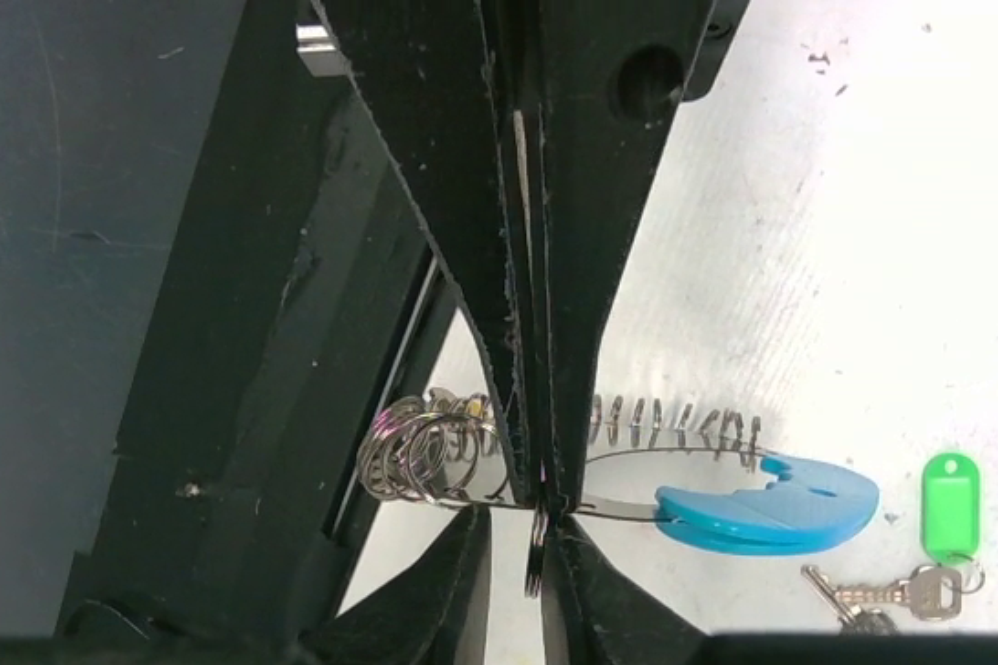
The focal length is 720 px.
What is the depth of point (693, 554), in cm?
34.0
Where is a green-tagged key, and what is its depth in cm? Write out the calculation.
Location: (944, 503)
Opposite edges: (951, 452), (951, 563)
Apparent size = 563 - 452 = 111 px
Real size: about 4.9 cm
Depth = focal length * real size / apparent size = 720 * 4.9 / 111 = 31.8 cm
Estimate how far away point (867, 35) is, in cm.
29.8
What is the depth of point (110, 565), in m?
0.41
